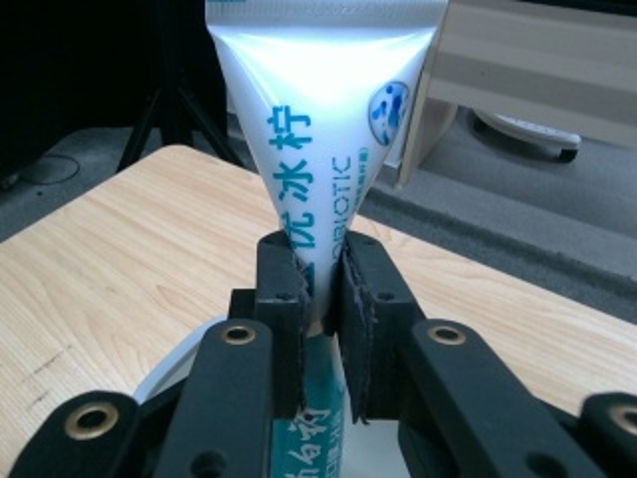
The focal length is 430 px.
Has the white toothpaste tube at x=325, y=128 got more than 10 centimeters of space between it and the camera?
no
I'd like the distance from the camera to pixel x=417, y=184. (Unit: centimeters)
152.8
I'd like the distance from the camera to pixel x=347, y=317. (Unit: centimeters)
9.1
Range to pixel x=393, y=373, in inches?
3.1
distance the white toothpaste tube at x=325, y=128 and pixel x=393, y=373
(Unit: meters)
0.046
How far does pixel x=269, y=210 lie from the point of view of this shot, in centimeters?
44.0
